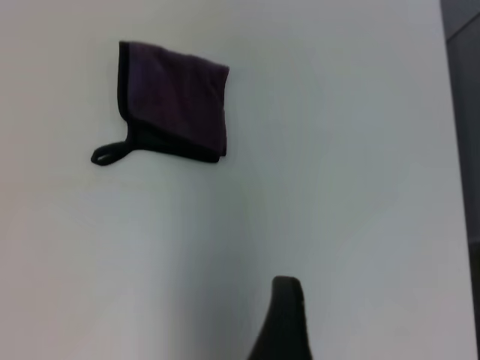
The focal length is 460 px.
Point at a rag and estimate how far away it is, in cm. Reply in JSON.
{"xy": [174, 101], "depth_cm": 46.3}
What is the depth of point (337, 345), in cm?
45.5
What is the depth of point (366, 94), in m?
0.522
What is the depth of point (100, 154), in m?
0.455
